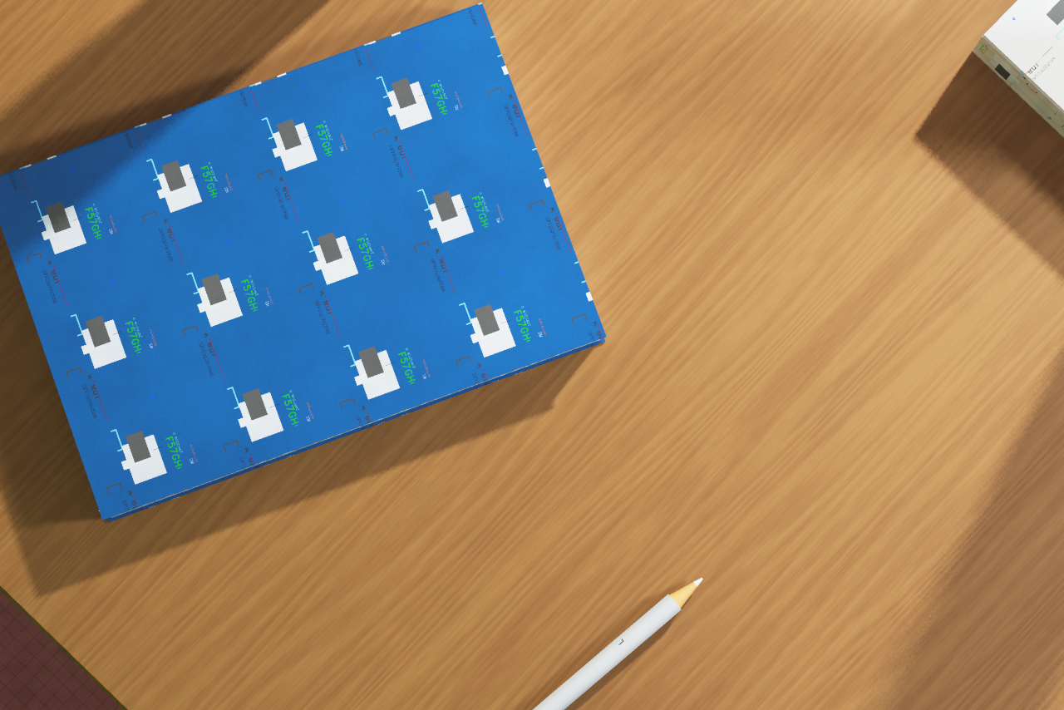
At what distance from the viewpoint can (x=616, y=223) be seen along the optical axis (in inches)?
47.27

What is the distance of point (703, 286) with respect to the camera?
3.928 ft

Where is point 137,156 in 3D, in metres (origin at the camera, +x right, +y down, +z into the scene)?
(-0.180, -0.091, 1.186)

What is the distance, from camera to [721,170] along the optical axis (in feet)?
3.948

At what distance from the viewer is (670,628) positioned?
1179mm

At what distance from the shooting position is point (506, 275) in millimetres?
1179

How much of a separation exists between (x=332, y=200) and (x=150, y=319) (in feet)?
0.324

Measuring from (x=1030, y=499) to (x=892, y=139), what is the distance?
0.178m

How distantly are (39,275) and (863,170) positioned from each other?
15.01 inches

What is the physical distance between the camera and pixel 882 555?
1.182 meters

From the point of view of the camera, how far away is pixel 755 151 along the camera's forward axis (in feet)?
3.951

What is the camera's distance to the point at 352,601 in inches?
46.49

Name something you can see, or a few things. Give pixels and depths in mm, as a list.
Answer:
- book [295, 262]: 1180 mm

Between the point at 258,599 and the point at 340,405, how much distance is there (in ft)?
0.317

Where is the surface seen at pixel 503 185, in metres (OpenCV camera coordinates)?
(-0.013, -0.077, 1.184)
